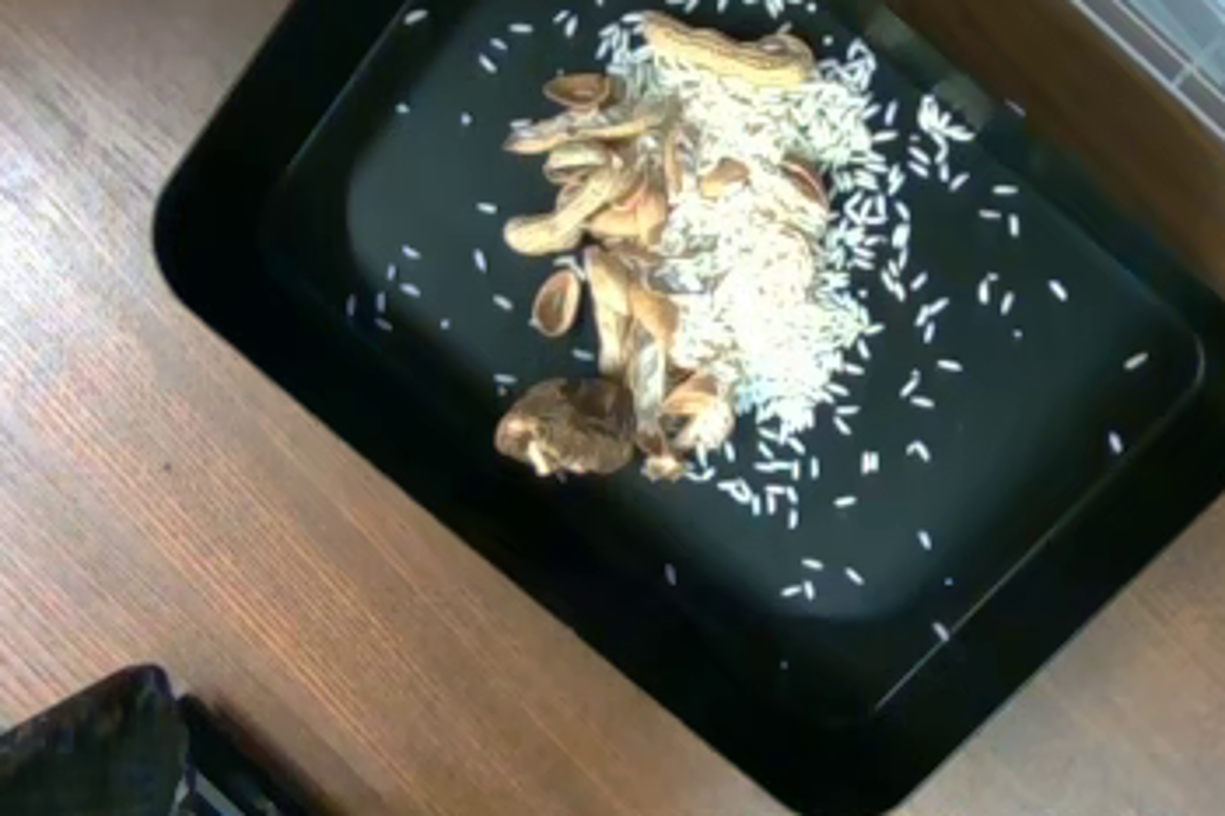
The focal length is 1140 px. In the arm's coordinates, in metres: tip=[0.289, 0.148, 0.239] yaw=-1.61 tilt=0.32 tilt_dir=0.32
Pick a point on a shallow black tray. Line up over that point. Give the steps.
Shallow black tray: pixel (344, 173)
Going straight down, the gripper lands at: (841, 311)
Offset right in the picture ~ -0.152 m
Offset up in the picture ~ 0.038 m
Picture right, in the arm's axes = (cos(yaw), sin(yaw)) = (cos(-1.61), sin(-1.61)) = (-0.039, -0.999)
Picture up, in the arm's axes = (-sin(yaw), cos(yaw)) = (0.999, -0.039)
Move = offset right * picture right + offset up * picture up = -0.152 * (-0.039, -0.999) + 0.038 * (0.999, -0.039) = (0.044, 0.150) m
Target = tip + move = (0.289, 0.148) + (0.044, 0.150) = (0.333, 0.298) m
Distance to move = sqrt(0.044**2 + 0.150**2) = 0.156 m
Already lined up (within 0.02 m)? 0.156 >= 0.02, so no
